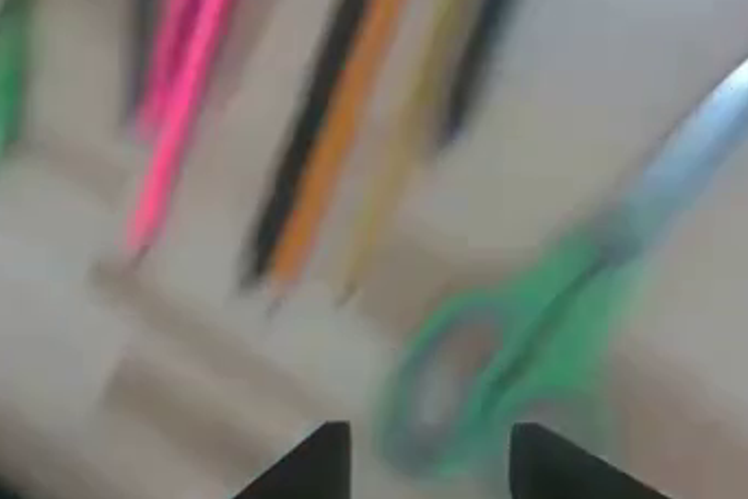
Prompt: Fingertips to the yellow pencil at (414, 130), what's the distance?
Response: 14.9cm, roughly.

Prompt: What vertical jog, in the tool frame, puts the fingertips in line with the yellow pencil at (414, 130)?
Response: Move the gripper 3.5cm up.

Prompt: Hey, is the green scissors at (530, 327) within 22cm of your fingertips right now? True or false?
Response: true

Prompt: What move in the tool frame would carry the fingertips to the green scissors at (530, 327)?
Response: Shift 4.2cm right, 2.4cm down and 11.8cm forward.

